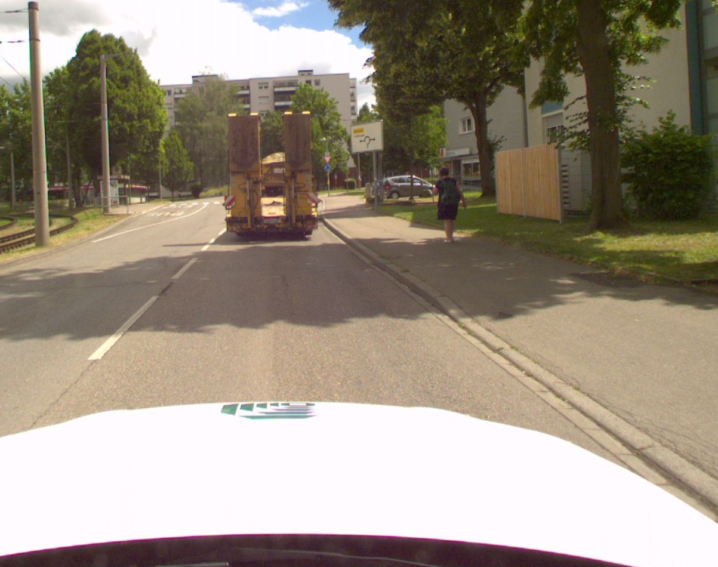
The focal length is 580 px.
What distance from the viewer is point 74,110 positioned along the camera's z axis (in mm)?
42555

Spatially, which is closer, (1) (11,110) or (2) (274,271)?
(2) (274,271)

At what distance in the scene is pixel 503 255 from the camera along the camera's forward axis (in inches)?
429

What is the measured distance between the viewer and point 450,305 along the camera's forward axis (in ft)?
23.9

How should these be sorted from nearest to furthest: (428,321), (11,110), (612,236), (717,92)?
1. (428,321)
2. (612,236)
3. (717,92)
4. (11,110)

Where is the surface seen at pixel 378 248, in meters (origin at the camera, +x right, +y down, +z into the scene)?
(0.32, -0.77, 12.79)

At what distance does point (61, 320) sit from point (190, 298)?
173 cm

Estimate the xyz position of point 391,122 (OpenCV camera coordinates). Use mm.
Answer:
(1554, -8353, 30213)

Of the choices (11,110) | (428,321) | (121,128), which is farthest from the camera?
(11,110)

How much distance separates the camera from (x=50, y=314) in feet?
22.0

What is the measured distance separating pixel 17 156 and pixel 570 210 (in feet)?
197

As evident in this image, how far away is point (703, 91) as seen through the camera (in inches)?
627

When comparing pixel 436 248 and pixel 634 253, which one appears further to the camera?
pixel 436 248

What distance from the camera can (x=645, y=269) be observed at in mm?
8662

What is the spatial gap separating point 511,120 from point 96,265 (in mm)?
37014

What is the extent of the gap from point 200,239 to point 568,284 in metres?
11.0

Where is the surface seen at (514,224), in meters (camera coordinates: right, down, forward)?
(3.78, -1.54, 15.44)

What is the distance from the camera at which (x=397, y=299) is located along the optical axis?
25.8 ft

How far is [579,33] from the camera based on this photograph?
12.1m

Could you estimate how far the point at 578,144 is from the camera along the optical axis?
1338 cm

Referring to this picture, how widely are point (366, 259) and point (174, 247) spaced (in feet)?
17.2

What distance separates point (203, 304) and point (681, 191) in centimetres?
1117

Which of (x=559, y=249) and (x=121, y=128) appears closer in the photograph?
(x=559, y=249)
